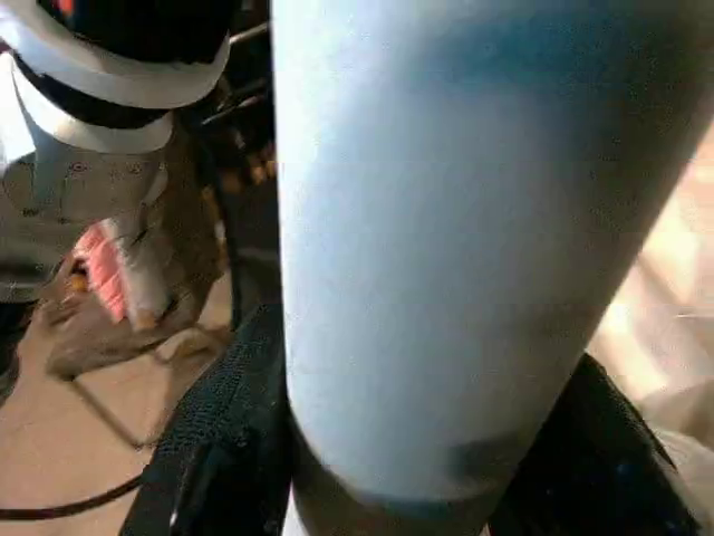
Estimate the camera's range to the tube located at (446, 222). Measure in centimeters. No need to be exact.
about 5cm
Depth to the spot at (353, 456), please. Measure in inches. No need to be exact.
about 3in
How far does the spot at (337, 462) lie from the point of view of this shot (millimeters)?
about 70mm
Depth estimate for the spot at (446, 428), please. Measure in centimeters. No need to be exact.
about 6cm
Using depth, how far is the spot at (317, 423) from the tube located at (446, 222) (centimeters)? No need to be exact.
about 4cm
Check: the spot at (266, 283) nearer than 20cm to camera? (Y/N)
N
